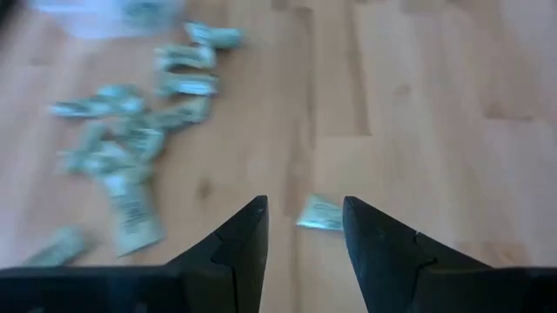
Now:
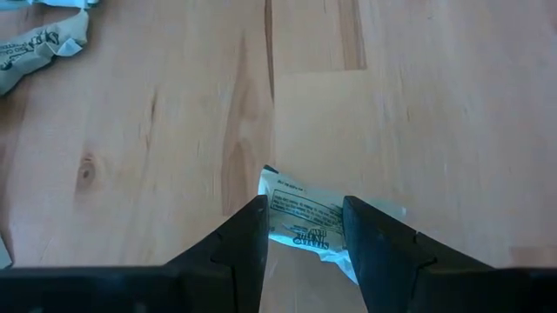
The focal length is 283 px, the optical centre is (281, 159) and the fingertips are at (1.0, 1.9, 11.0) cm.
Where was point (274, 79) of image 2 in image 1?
[315, 140]
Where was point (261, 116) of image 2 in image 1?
[306, 161]
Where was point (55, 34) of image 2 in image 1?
[190, 110]
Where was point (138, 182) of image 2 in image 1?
[234, 197]
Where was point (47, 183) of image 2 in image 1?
[181, 196]
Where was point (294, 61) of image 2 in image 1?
[327, 129]
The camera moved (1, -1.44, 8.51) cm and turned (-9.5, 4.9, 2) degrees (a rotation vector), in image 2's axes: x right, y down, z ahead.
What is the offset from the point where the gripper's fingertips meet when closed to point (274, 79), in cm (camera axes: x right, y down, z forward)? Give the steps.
Match in image 1: (315, 140)
Lens distortion: small
Corrected for the turn = (315, 140) rotated by (9.5, -4.9, -2) degrees = (290, 91)
Parallax in x = 290 - 274 = 16 px
Pixels from centre = 290 - 281 = 9 px
Depth = (focal length * move right - pixels from centre * move ahead) / parallax = (283 * 1 - 9 * 8.51) / 16 = (283 - 76.59) / 16 = 206.41 / 16 = 12.9 cm
Right of the camera = (x - centre x) * depth / focal length = (274 - 281) * 12.9 / 283 = -0.3 cm
Down from the camera = (y - centre y) * depth / focal length = (79 - 159) * 12.9 / 283 = -3.6 cm
From the fingertips = (right, down, depth) - fingertips = (-0.3, -3.6, 12.9) - (1.0, 1.9, 11.0) = (-1.3, -5.5, 1.9) cm
Is that point where the fingertips would close? no
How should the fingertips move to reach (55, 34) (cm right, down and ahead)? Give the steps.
Match in image 1: (190, 110)
Lens distortion: small
Corrected for the turn = (190, 110) rotated by (9.5, -4.9, -2) degrees = (155, 61)
Parallax in x = 155 - 55 = 100 px
Pixels from centre = 155 - 281 = -126 px
Depth = (focal length * move right - pixels from centre * move ahead) / parallax = (283 * 1 - (-126) * 8.51) / 100 = (283 - (-1072.26)) / 100 = 1355.26 / 100 = 13.6 cm
Right of the camera = (x - centre x) * depth / focal length = (55 - 281) * 13.6 / 283 = -10.9 cm
Down from the camera = (y - centre y) * depth / focal length = (34 - 159) * 13.6 / 283 = -6.0 cm
From the fingertips = (right, down, depth) - fingertips = (-10.9, -6.0, 13.6) - (1.0, 1.9, 11.0) = (-11.9, -7.9, 2.6) cm
Is that point where the fingertips would close? no
